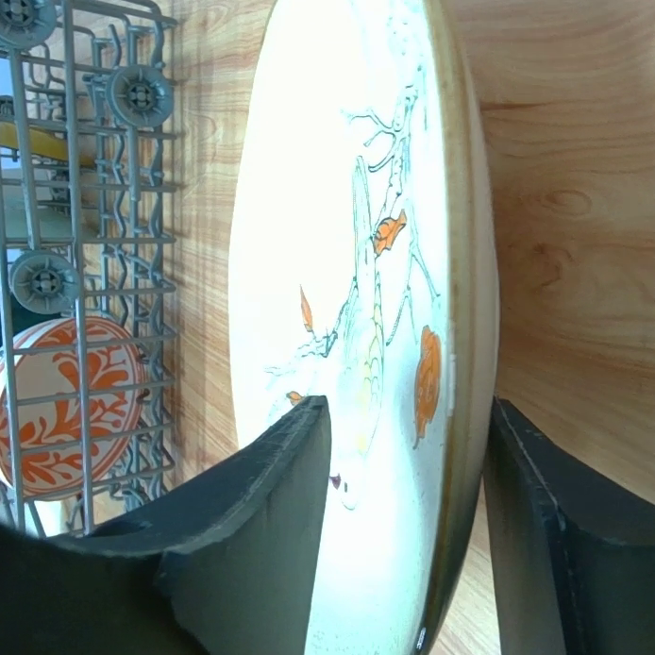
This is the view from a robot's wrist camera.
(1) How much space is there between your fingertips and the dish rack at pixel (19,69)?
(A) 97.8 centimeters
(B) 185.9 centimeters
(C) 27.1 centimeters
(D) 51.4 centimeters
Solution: C
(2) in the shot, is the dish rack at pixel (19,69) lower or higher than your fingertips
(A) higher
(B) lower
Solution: A
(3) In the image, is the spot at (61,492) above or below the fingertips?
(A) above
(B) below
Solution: B
